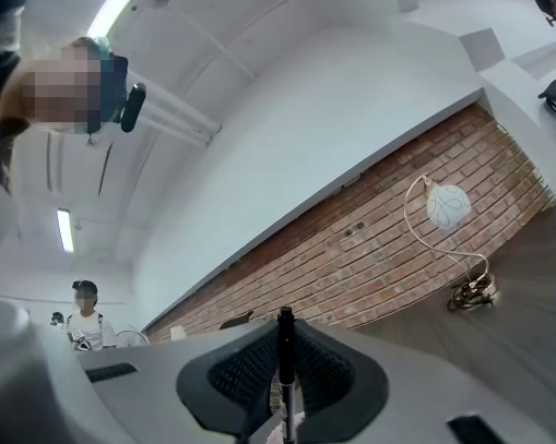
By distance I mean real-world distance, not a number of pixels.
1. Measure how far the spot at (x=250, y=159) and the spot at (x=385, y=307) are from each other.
roughly 1254 mm
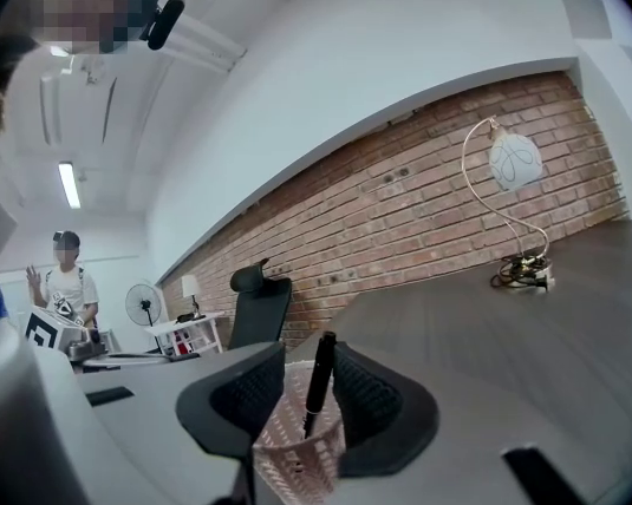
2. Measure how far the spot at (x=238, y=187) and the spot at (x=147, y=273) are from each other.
roughly 3732 mm
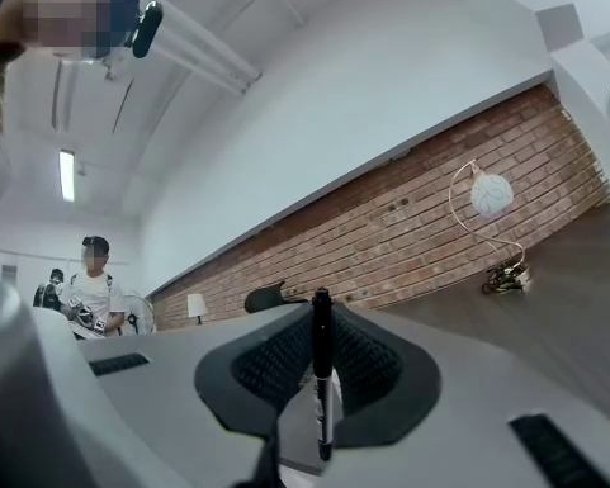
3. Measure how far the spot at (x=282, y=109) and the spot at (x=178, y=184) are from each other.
roughly 1781 mm
